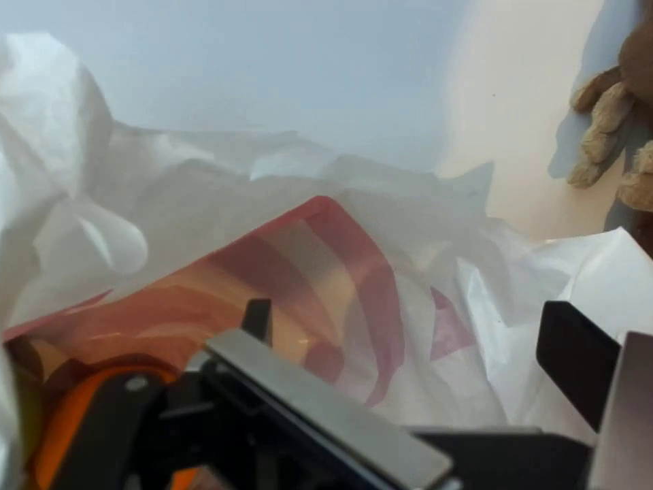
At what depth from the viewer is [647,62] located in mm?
224

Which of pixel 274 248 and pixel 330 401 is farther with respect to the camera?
pixel 274 248

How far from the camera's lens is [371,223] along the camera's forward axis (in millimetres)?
261

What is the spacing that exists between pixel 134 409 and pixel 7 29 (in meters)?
0.161

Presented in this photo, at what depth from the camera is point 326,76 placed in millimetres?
219

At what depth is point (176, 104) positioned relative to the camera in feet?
0.681

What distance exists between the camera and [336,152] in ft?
0.779

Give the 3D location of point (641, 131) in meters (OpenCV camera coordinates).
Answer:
(0.161, -0.058, 0.261)

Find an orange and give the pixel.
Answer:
[71,408]

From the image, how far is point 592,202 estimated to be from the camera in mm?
298

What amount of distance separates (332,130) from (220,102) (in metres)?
0.053

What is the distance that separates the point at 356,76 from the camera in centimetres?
22.3

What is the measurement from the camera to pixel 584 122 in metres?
0.268

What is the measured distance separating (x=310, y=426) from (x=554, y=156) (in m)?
0.241

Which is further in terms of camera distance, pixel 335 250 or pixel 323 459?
pixel 335 250

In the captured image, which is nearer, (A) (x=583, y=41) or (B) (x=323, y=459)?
(B) (x=323, y=459)

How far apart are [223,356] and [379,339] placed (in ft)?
0.628

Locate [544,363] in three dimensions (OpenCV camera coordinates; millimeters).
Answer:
(70, 38, 161)
